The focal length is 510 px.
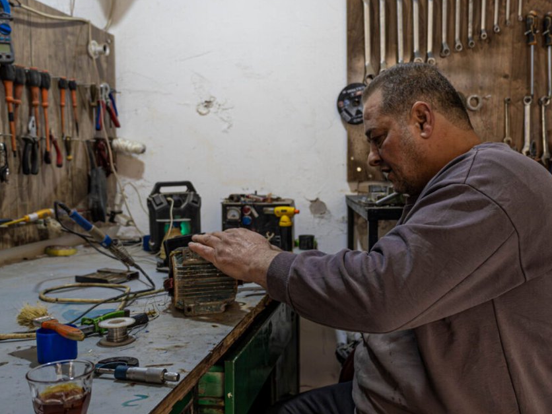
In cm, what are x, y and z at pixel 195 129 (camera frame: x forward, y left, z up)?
(256, 40, 39)

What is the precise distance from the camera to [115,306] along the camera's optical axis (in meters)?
1.34

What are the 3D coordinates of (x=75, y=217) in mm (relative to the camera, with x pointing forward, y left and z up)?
(1562, 601, -32)

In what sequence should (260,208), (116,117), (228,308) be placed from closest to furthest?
(228,308) < (260,208) < (116,117)

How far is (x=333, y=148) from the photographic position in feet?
8.12

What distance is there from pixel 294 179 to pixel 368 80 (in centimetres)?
60

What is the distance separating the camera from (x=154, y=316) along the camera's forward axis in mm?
1229

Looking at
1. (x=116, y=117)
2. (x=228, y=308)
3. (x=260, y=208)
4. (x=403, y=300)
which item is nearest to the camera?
(x=403, y=300)

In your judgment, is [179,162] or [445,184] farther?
[179,162]

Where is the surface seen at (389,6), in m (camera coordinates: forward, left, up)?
(2.41, -0.55, 0.97)

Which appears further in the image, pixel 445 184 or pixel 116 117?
pixel 116 117

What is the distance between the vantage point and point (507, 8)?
2.35 metres

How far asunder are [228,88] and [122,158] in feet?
2.13

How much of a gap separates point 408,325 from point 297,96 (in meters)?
1.80

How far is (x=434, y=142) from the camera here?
3.55 ft

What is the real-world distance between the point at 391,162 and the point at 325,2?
1.60m

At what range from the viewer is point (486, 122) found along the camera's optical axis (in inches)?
93.8

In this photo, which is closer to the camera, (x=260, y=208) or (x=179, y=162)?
(x=260, y=208)

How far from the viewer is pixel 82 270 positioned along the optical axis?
5.86 ft

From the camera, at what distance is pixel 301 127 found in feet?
8.18

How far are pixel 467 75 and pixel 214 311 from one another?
1799 millimetres

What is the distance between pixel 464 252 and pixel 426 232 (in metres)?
0.07

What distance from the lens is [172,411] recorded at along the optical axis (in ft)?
3.03
